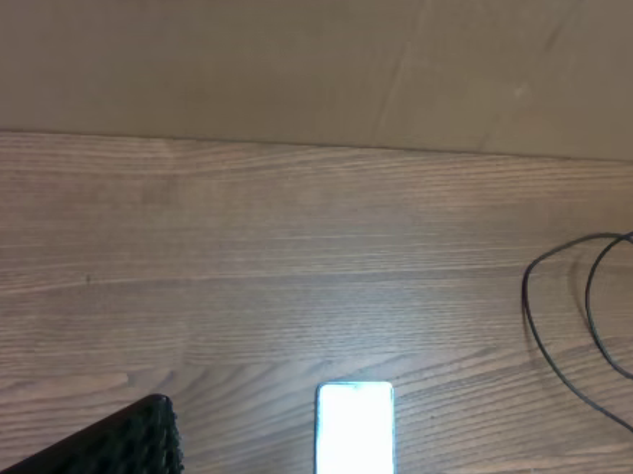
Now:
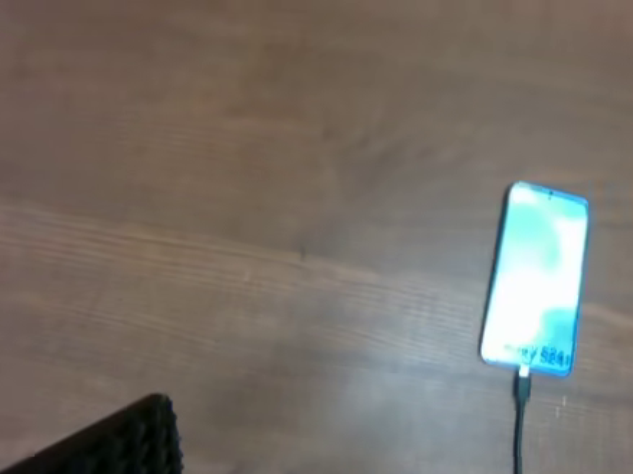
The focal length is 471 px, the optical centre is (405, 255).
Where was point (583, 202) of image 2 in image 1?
[387, 385]
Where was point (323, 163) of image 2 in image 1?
hidden
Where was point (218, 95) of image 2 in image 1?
[2, 367]
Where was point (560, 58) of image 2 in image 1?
[348, 241]
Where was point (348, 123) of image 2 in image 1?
[151, 361]
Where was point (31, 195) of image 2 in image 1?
out of view
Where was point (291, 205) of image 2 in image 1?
hidden
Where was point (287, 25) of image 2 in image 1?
[71, 268]
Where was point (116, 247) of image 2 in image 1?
out of view
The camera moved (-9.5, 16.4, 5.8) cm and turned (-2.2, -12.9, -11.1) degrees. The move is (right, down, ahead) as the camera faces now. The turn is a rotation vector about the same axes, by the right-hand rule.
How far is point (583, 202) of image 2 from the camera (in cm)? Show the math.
Match in image 1: (387, 385)
Lens distortion: small
With the camera's turn undone = (387, 385) rotated by (2.2, 12.9, 11.1) degrees = (470, 371)
Disparity in y = 371 - 202 = 169 px
Pixels from centre = 371 - 255 = 116 px
Depth = (focal length × move down - pixels from centre × move ahead) / disparity = (471 × 16.4 - 116 × 5.8) / 169 = (7724.4 - 672.8) / 169 = 7051.6 / 169 = 41.7 cm
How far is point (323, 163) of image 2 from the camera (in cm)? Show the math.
Match in image 1: hidden, so can't triangulate
Depth by eye ≈ 41.0 cm
